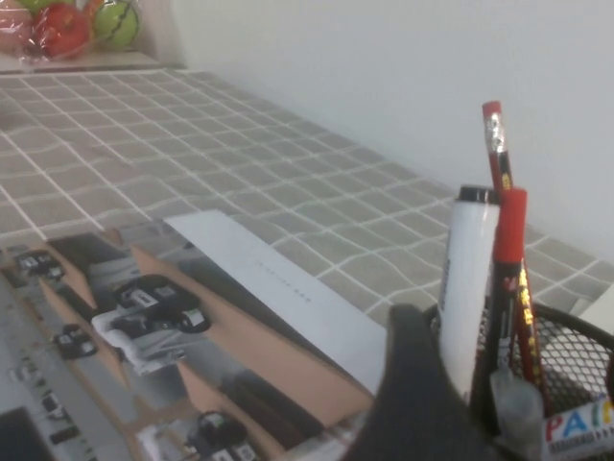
Question: i need the depth for the surface at (x=279, y=307)
Answer: 33.6 centimeters

Question: what's the real distance the surface at (x=279, y=307) to the surface at (x=405, y=390)
Answer: 26.0 centimeters

Question: More than 4 centimeters between the camera and the surface at (x=405, y=390)? Return a boolean.
Answer: true

